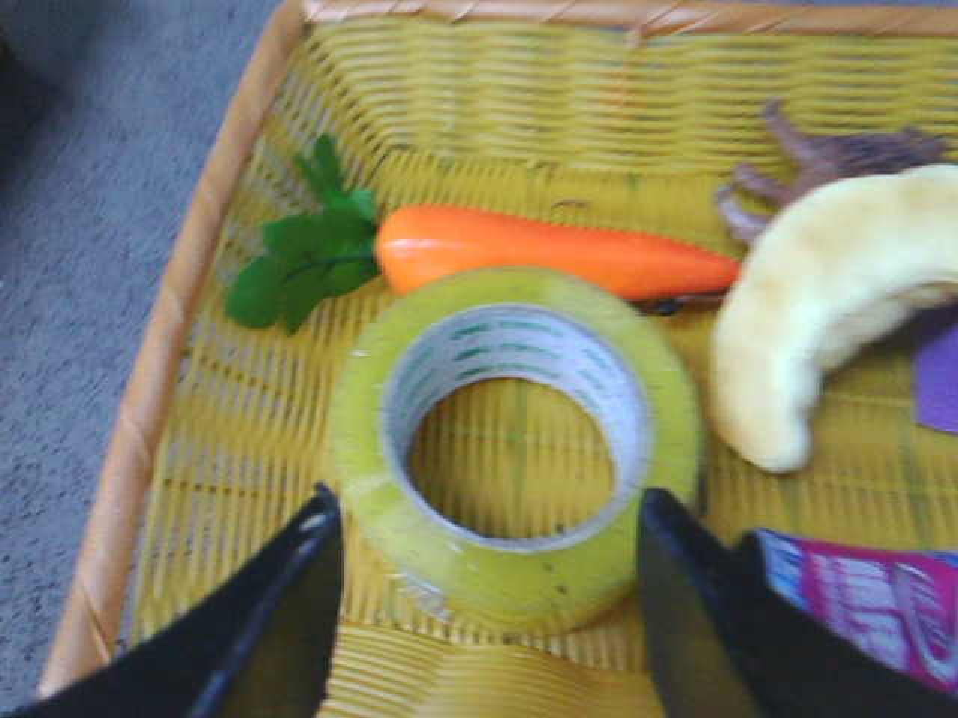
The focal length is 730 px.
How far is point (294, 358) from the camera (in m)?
0.27
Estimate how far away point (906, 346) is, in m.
0.29
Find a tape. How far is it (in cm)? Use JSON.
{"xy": [524, 322], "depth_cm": 25.0}
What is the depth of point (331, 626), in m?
0.11
